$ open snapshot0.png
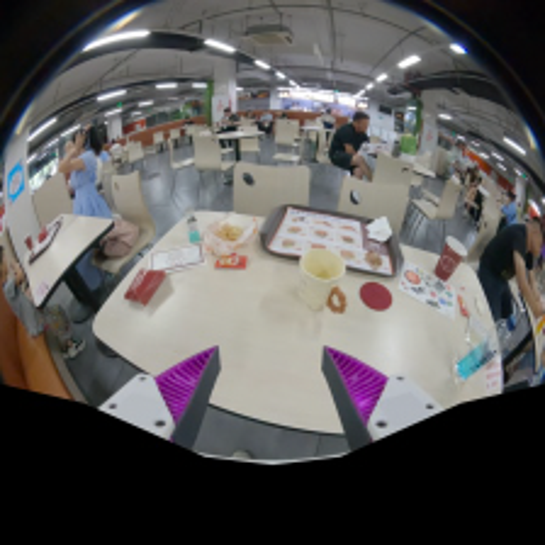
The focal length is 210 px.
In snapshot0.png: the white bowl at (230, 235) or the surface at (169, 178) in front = the white bowl at (230, 235)
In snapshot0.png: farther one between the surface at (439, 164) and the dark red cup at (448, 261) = the surface at (439, 164)
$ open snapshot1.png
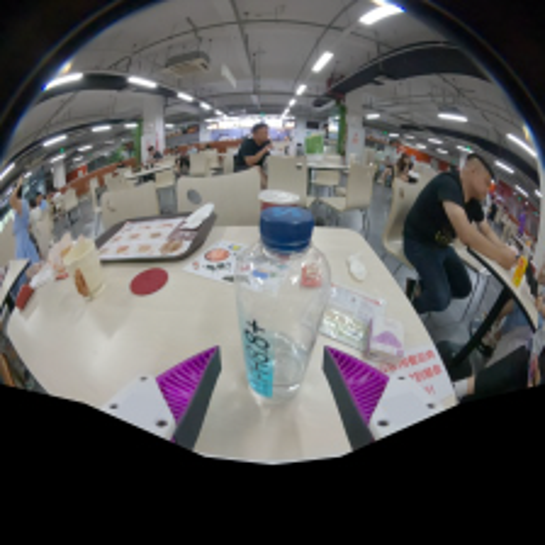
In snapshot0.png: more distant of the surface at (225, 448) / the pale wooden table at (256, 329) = the surface at (225, 448)
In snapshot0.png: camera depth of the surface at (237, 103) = 5321 mm
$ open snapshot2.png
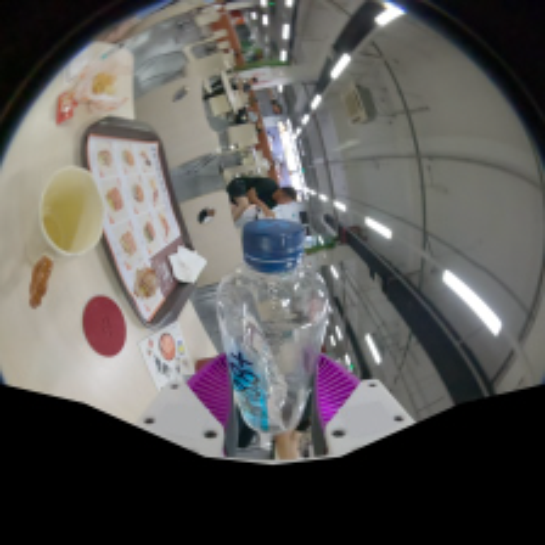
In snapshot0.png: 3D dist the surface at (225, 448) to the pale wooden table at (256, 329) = 846 mm
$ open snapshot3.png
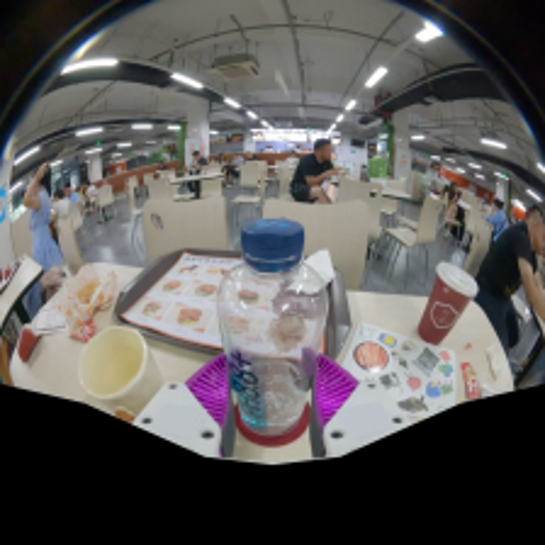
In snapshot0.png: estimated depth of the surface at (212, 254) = 562 mm
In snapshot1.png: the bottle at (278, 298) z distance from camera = 122 mm
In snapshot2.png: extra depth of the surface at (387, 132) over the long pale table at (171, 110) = 2448 mm
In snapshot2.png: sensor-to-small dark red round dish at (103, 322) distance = 225 mm
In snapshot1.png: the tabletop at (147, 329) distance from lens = 289 mm
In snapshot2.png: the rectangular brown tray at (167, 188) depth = 462 mm
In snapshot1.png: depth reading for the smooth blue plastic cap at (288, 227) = 115 mm
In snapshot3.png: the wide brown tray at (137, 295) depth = 375 mm
